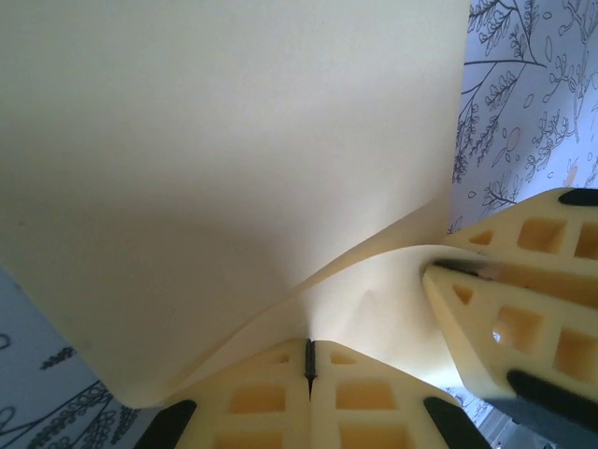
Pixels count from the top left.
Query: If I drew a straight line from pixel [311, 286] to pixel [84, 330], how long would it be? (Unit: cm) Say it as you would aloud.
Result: five centimetres
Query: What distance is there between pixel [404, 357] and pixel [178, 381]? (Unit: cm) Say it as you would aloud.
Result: nine centimetres
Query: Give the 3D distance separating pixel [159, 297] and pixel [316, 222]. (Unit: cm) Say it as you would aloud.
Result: four centimetres
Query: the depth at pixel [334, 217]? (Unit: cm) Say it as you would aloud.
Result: eight centimetres
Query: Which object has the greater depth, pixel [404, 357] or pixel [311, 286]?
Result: pixel [404, 357]
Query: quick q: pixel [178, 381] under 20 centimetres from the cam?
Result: yes
